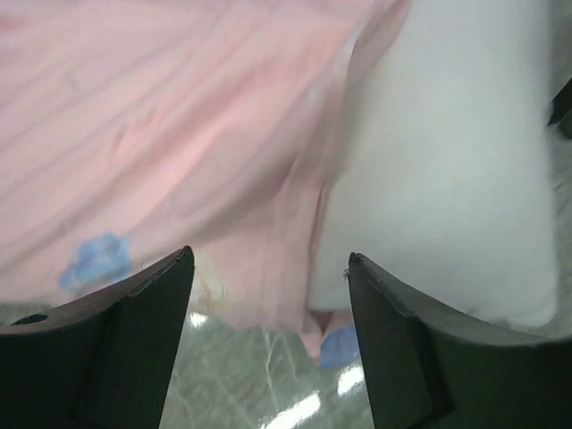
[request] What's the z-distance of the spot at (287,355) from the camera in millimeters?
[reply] approximately 409 mm
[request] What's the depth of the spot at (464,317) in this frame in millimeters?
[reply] approximately 81 mm
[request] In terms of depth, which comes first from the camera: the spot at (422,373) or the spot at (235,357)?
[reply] the spot at (422,373)
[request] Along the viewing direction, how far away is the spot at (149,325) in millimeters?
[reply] approximately 103 mm
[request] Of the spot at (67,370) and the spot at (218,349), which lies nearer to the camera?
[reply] the spot at (67,370)
